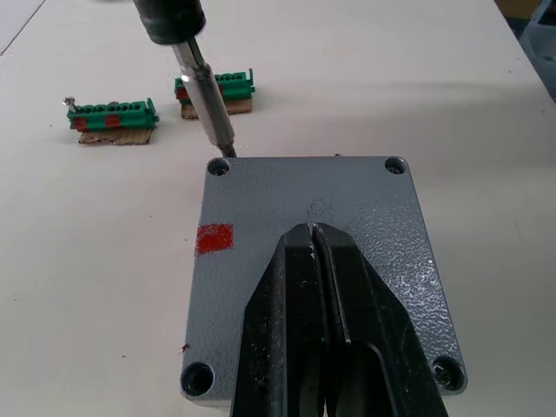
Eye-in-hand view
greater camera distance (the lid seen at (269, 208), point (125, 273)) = point (125, 273)
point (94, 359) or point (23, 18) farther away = point (23, 18)
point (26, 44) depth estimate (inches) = 10.2
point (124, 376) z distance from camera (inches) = 5.3
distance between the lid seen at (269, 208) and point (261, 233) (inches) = 0.4
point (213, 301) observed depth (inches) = 3.7
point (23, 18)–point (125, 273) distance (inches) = 10.2
